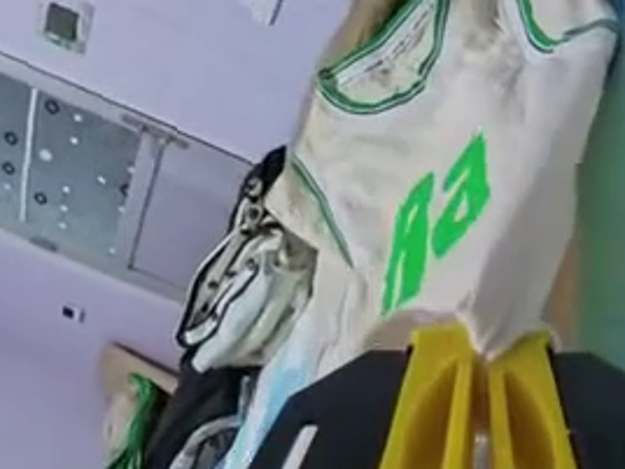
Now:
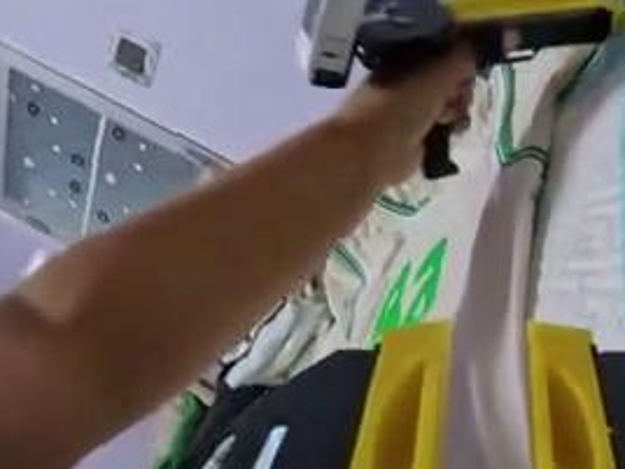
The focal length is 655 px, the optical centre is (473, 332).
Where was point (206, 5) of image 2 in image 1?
out of view
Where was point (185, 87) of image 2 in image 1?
[120, 49]
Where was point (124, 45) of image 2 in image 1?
[55, 10]
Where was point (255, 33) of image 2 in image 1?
out of view
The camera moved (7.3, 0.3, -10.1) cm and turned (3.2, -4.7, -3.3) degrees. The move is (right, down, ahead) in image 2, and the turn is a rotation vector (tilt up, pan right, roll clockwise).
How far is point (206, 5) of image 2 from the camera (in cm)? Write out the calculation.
Same point in image 1: out of view, so can't triangulate
Depth ≈ 163.7 cm
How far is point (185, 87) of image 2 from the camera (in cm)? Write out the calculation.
Same point in image 1: (120, 49)
Lens distortion: too large to triangulate
Depth ≈ 184.1 cm
